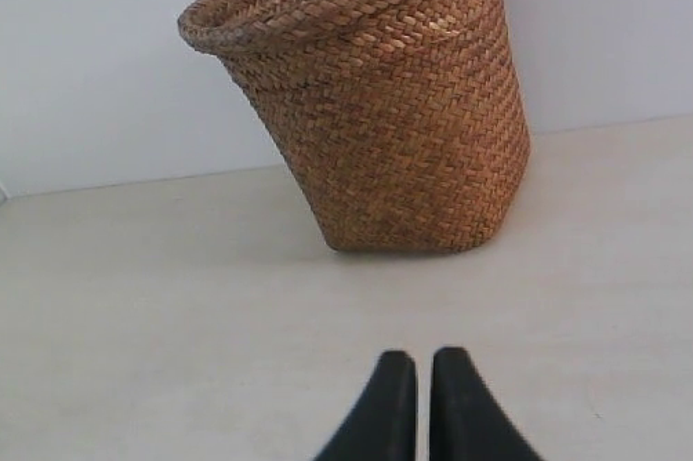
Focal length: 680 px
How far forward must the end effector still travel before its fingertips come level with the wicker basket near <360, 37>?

About 34.3 centimeters

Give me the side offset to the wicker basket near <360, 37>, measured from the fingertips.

Left by 3.6 centimeters

